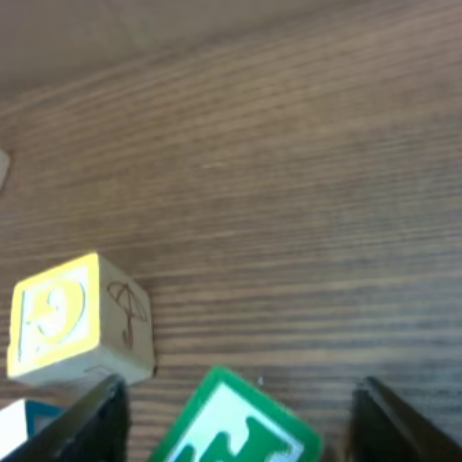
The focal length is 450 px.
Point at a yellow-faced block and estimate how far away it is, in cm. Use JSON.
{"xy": [81, 330], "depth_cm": 11.8}
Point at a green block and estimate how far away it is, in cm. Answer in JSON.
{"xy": [237, 443], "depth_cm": 9.0}
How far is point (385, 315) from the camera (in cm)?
12.4
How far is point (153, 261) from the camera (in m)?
0.162
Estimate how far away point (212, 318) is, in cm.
14.2
